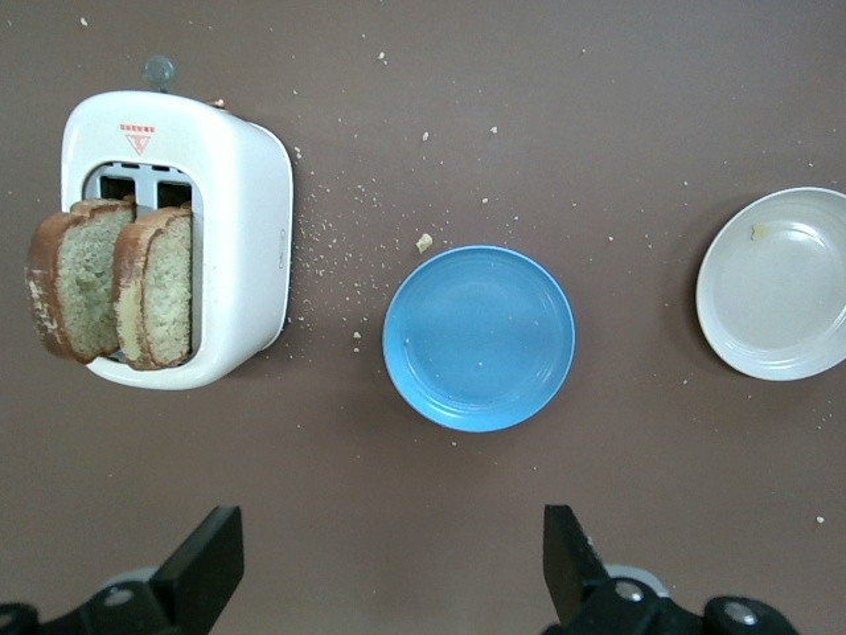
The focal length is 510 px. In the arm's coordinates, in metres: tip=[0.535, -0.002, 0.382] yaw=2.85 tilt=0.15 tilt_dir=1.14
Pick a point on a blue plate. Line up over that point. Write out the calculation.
Blue plate: pixel (480, 330)
Going straight down, the gripper lands at: (424, 299)
Gap right in the picture ≈ 0.059 m
Gap up in the picture ≈ -0.036 m
Picture right, in the arm's axes = (cos(yaw), sin(yaw)) = (cos(2.85), sin(2.85)) = (-0.958, 0.287)
Picture up, in the arm's axes = (-sin(yaw), cos(yaw)) = (-0.287, -0.958)
Move = gap right · picture right + gap up · picture up = 0.059 · (-0.958, 0.287) + (-0.036) · (-0.287, -0.958) = (-0.046, 0.051) m
New position = tip + move = (0.535, -0.002) + (-0.046, 0.051) = (0.489, 0.049) m
Distance to move = √((-0.046)² + 0.051²) = 0.069 m
Lined up before the move (within 0.02 m)? 0.069 ≥ 0.02, so no
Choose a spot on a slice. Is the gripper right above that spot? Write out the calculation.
Slice: pixel (72, 248)
Going straight down, the gripper lands at: (424, 299)
Gap right in the picture ≈ -0.215 m
Gap up in the picture ≈ 0.076 m
Picture right, in the arm's axes = (cos(yaw), sin(yaw)) = (cos(2.85), sin(2.85)) = (-0.958, 0.287)
Picture up, in the arm's axes = (-sin(yaw), cos(yaw)) = (-0.287, -0.958)
Move = gap right · picture right + gap up · picture up = -0.215 · (-0.958, 0.287) + 0.076 · (-0.287, -0.958) = (0.184, -0.135) m
New position = tip + move = (0.535, -0.002) + (0.184, -0.135) = (0.719, -0.137) m
Distance to move = √(0.184² + (-0.135)²) = 0.228 m
Lined up (within 0.02 m)? 0.228 ≥ 0.02, so no
